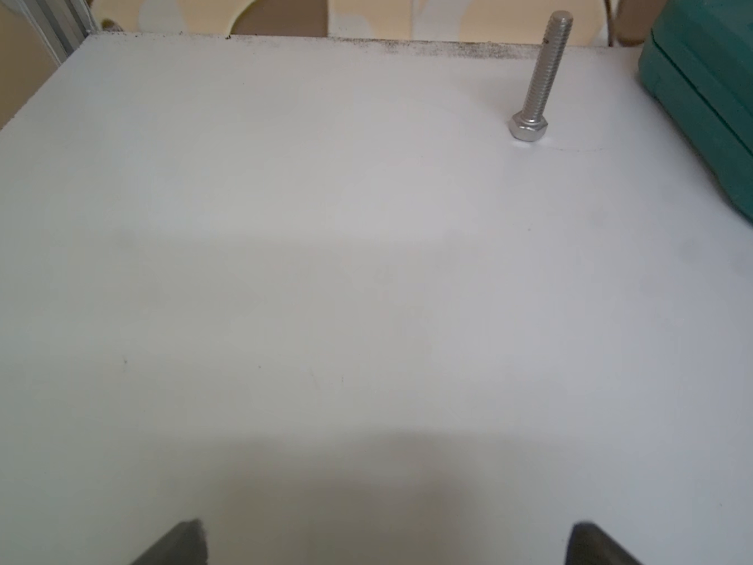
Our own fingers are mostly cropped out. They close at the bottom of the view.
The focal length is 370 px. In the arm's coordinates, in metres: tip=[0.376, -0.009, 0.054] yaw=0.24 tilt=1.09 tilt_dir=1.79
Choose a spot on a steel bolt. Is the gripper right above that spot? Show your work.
Steel bolt: at (540, 78)
Spot straight below the gripper: (382, 560)
Gap right in the picture ≈ 0.095 m
Gap up in the picture ≈ 0.237 m
Picture right, in the arm's axes = (cos(yaw), sin(yaw)) = (cos(0.24), sin(0.24)) = (0.971, 0.238)
Picture up, in the arm's axes = (-sin(yaw), cos(yaw)) = (-0.238, 0.971)
Move = gap right * picture right + gap up * picture up = 0.095 * (0.971, 0.238) + 0.237 * (-0.238, 0.971) = (0.036, 0.253) m
Target = tip + move = (0.376, -0.009) + (0.036, 0.253) = (0.412, 0.244) m
Length of the move = sqrt(0.036^2 + 0.253^2) = 0.256 m
Lined up (within 0.02 m)? 0.256 >= 0.02, so no
